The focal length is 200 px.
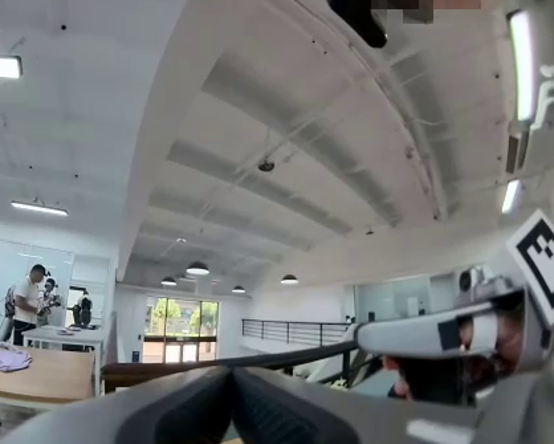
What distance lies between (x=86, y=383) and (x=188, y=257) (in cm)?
629.1

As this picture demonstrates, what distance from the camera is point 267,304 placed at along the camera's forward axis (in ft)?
23.881

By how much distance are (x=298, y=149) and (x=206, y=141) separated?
1.394m

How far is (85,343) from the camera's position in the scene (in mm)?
1247

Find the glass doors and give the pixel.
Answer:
[174, 316]

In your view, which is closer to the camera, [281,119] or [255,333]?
[281,119]

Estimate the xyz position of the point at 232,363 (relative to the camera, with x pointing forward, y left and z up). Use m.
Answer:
(0.671, 0.158, -0.576)

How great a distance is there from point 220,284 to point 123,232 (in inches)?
218.74

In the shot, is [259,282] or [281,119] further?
[259,282]

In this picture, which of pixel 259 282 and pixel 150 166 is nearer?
pixel 150 166

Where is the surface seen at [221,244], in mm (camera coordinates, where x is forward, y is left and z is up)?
(6003, 1678, -669)

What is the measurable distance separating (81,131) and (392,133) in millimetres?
4580

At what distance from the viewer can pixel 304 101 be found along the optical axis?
8.216ft

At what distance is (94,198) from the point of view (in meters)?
3.358

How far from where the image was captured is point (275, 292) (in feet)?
24.130

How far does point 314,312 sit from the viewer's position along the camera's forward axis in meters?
6.519

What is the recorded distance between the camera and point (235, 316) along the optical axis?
23.332 ft

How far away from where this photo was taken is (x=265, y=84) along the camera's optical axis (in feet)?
7.346
